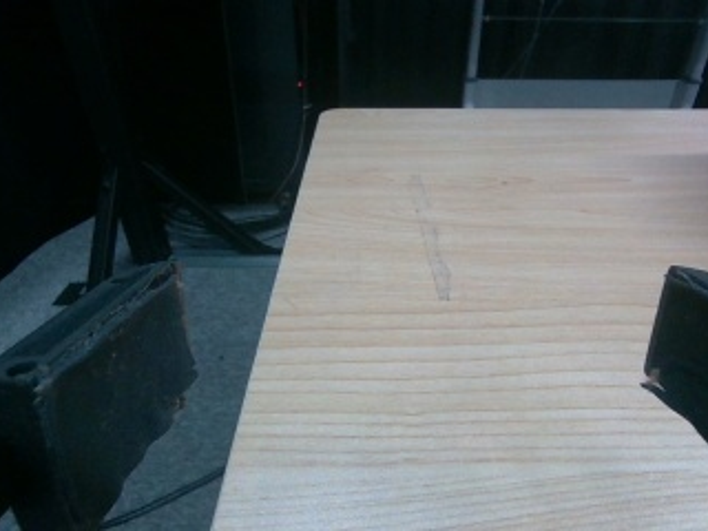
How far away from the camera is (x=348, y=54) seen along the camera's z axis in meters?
1.23

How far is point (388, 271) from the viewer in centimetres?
23.8

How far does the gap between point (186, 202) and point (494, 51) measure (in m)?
0.87

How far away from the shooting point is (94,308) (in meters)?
0.07

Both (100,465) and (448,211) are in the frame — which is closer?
(100,465)

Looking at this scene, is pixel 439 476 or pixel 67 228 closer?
pixel 439 476

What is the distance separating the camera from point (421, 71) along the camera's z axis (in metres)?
1.26

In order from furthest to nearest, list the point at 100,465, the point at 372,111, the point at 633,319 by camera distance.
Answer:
the point at 372,111, the point at 633,319, the point at 100,465

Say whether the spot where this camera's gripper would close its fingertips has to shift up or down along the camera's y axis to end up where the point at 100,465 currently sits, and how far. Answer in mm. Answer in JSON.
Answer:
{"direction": "down", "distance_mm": 20}

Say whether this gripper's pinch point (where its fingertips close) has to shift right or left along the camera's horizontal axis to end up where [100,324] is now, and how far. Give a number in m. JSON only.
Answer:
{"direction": "left", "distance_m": 0.051}

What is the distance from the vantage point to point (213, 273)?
49.73 inches

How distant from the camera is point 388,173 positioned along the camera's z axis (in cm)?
33.6

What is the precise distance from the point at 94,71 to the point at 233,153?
15.85 inches

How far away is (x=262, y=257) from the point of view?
1.31 meters

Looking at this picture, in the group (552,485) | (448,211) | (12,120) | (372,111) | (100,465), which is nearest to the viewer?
(100,465)

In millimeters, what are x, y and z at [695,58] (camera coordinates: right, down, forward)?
(869, -526, 1175)

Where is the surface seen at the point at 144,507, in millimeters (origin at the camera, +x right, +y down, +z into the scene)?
(-319, 371, 744)

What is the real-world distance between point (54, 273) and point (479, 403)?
1300mm

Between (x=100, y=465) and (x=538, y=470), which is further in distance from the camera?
(x=538, y=470)

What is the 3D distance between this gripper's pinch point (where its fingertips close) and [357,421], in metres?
0.07

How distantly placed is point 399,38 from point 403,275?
1148 mm

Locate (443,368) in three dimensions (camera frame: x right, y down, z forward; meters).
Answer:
(0.034, 0.039, 0.182)

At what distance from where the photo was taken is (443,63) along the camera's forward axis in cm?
125.0

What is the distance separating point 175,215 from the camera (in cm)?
132.4

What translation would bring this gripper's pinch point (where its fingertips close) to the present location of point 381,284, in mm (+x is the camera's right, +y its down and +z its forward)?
(-1, 1, 115)

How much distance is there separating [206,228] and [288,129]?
35.8 cm

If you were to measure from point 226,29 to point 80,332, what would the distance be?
125.9 cm
